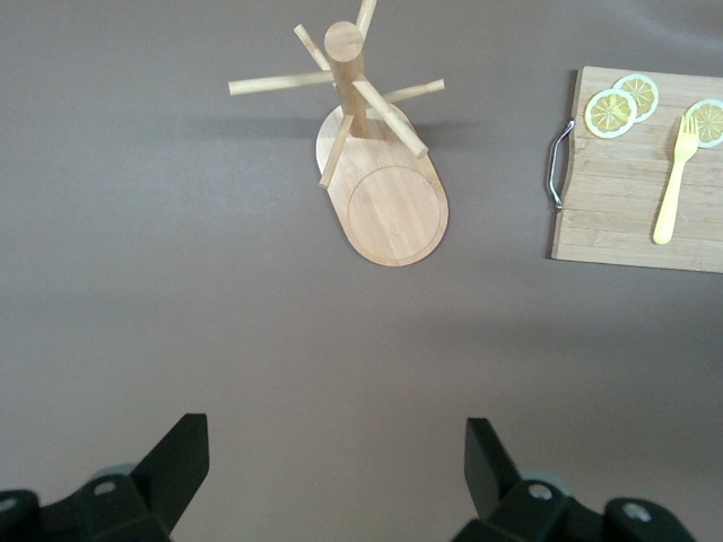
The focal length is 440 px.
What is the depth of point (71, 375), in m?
0.606
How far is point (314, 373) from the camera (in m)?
0.603
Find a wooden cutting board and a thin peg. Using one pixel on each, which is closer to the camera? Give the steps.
Wooden cutting board: pixel (616, 180), depth ≈ 54.9 cm
Thin peg: pixel (404, 134), depth ≈ 29.4 cm
Comparison: 29.4 < 54.9
Answer: thin peg
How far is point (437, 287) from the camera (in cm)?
58.5
